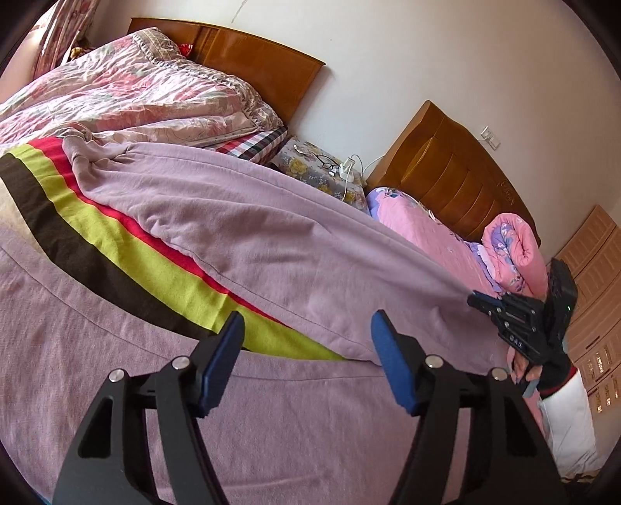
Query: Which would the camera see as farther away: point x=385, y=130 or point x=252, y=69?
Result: point x=385, y=130
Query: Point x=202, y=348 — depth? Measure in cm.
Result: around 8.2cm
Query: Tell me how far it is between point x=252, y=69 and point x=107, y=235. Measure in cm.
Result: around 135.2cm
